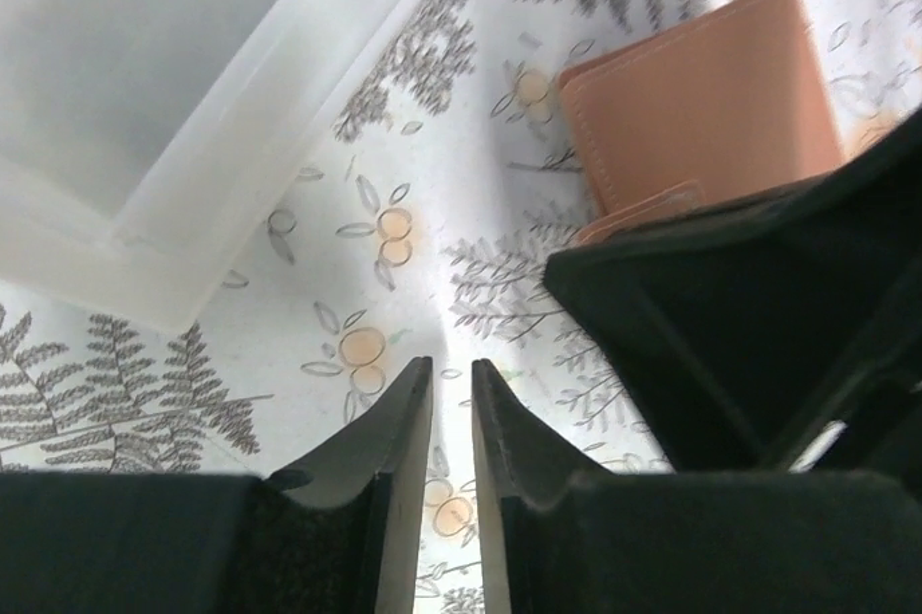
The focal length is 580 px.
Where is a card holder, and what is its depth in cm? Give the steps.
Location: (697, 110)
Opposite edges: (575, 145), (819, 72)
Apparent size = √((819 − 575)² + (145 − 72)²) = 255 px
True size ≈ 7.6 cm
Depth = focal length × true size / apparent size = 580 × 7.6 / 255 = 17.3 cm
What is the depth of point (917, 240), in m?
0.080
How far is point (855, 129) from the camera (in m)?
0.218
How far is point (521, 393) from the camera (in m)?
0.183
